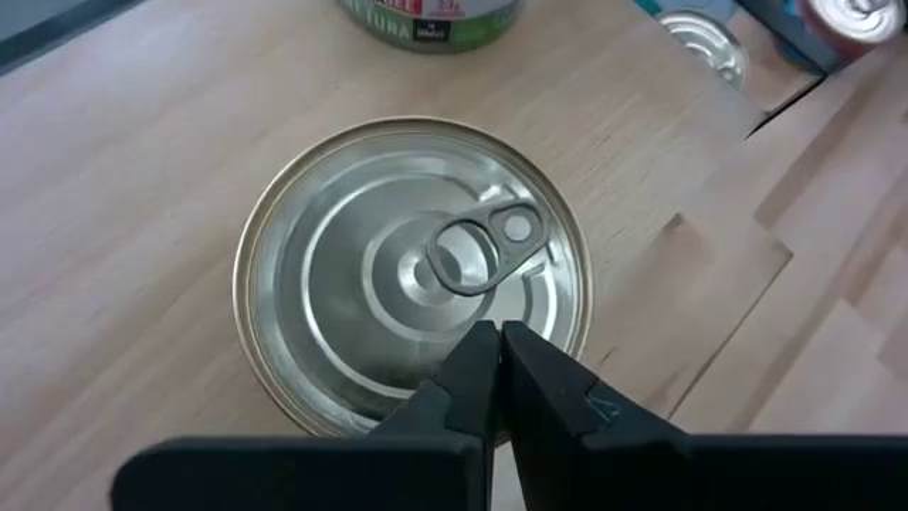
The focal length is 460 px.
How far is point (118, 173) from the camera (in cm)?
15.1
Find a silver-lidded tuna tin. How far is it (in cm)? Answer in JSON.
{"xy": [407, 205], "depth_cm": 12.3}
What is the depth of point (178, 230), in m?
0.148
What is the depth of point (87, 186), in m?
0.148
